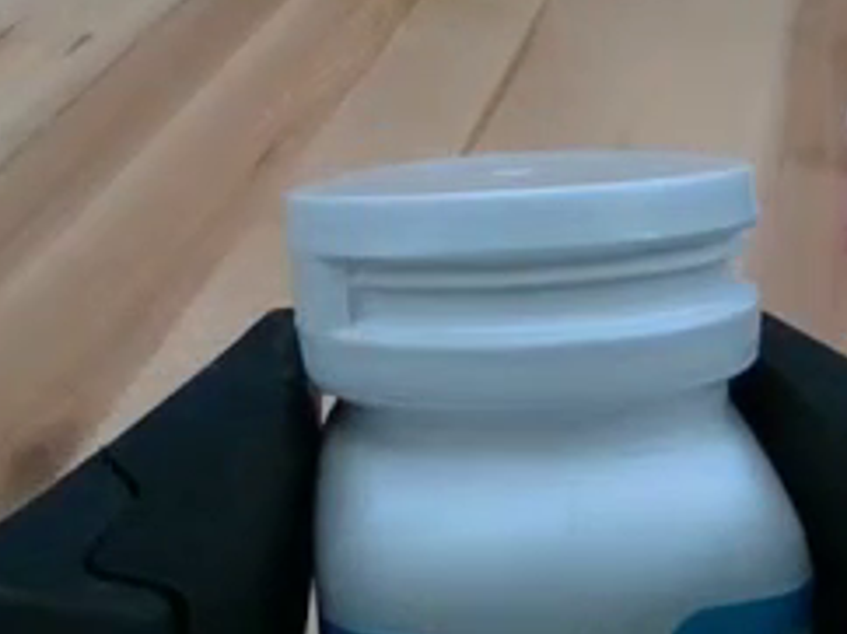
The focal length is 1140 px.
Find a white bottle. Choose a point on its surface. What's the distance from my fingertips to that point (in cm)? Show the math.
Where the fingertips would meet: pixel (508, 367), depth: about 11.0 cm
White bottle: pixel (558, 537), depth: about 7.7 cm
Forward = object depth - fingertip depth = 7.7 - 11.0 = -3.3 cm
Right of the fingertips: about 0.0 cm
Down from the fingertips: about 0.6 cm
Distance = sqrt(forward^2 + right^2 + down^2) = sqrt((-3.3)^2 + 0.0^2 + 0.6^2) = 3.4 cm
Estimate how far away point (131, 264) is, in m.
0.30
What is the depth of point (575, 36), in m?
0.42
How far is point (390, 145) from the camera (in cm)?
35.4
